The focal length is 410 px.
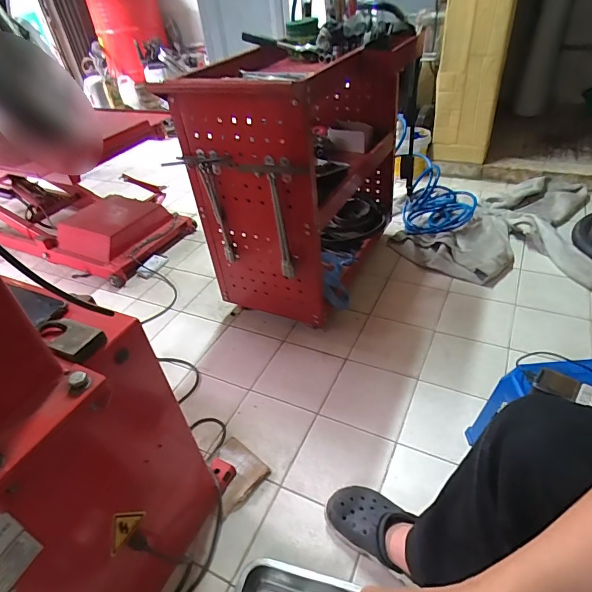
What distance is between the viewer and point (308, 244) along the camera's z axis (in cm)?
106.8

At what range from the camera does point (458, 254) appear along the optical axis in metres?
1.556

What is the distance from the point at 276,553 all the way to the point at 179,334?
749mm

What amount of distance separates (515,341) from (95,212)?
1.986 metres

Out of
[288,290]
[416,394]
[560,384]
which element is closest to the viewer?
[560,384]

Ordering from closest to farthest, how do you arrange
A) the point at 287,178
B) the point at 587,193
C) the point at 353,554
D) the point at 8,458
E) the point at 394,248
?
1. the point at 8,458
2. the point at 353,554
3. the point at 287,178
4. the point at 394,248
5. the point at 587,193

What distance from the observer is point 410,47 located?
1.135 meters

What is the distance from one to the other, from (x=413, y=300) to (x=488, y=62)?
4.739 ft

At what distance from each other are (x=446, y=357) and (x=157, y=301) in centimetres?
100.2

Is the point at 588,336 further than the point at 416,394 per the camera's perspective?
Yes

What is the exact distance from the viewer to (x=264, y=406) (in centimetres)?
109.4

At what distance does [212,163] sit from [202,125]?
3.53 inches

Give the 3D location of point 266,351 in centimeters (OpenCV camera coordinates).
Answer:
(-9.2, 17.0, 126.8)

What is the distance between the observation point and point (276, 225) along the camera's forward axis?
3.407 ft

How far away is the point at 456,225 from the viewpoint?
1.659 meters

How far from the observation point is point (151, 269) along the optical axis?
1.667 meters

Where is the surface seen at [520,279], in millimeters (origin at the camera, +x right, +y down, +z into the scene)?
(790, -60, 1458)

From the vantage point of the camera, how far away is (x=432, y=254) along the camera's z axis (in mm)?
1560

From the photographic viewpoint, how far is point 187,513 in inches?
35.85

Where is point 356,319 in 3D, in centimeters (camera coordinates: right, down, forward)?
(19.9, 7.6, 135.0)

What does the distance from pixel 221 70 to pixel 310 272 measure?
587 millimetres

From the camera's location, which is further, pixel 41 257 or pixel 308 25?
pixel 41 257
